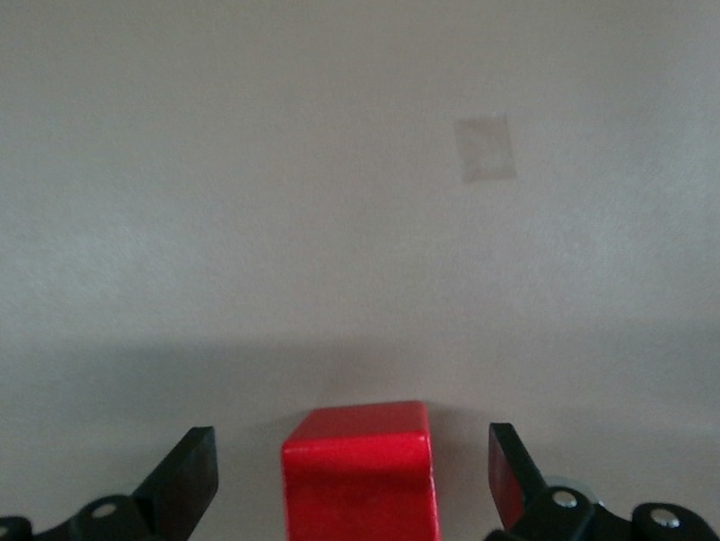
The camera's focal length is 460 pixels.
[INFO] in-plane offset from the gripper's centerline to the red block @ [361, 471]: right by 3mm / down by 5mm
